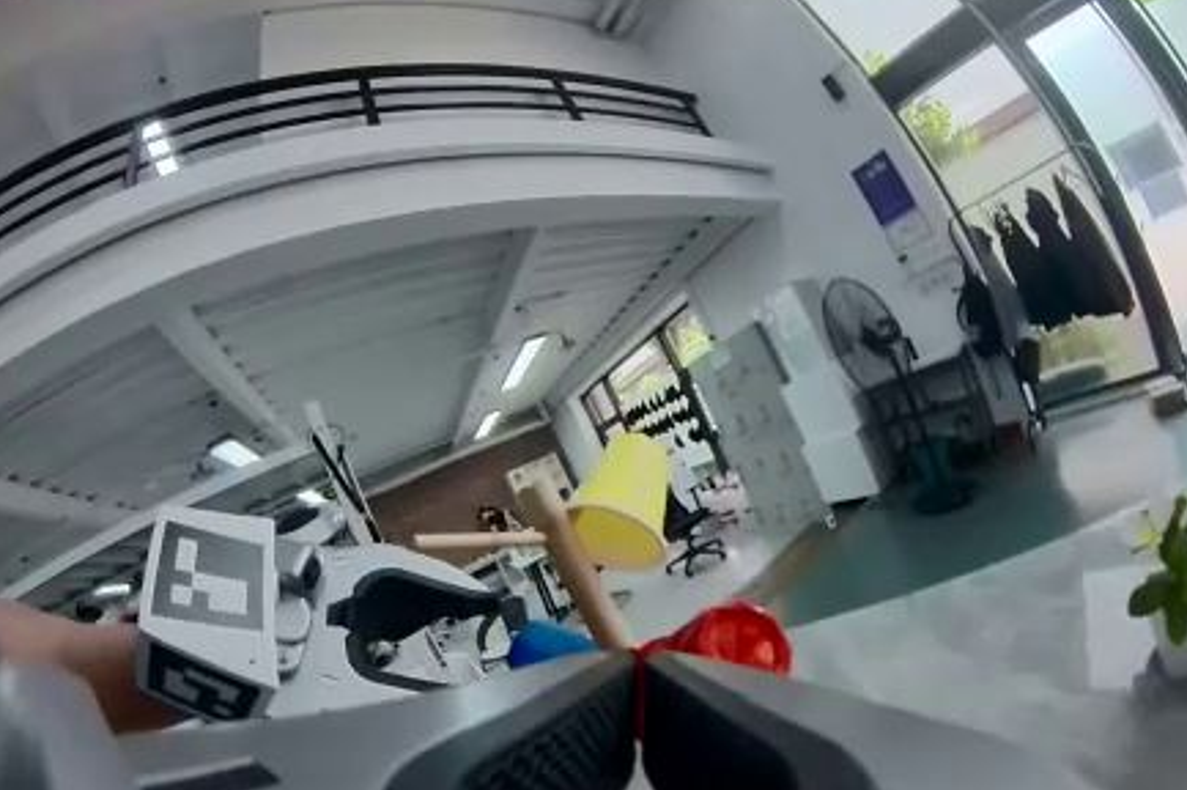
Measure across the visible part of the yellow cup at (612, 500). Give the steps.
True size ~ 5.6 cm
Opposite edges: (571, 499), (664, 503)
Size in the image = sqrt((664 - 571)**2 + (503 - 499)**2) = 93 px
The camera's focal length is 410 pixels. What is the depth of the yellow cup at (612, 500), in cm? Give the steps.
Depth = focal length * true size / size in the image = 410 * 5.6 / 93 = 24.7 cm
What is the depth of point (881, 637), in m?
0.438
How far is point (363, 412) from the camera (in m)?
3.612
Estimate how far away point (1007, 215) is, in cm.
174.9
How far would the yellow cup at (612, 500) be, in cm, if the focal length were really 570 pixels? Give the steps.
Depth = focal length * true size / size in the image = 570 * 5.6 / 93 = 34.3 cm
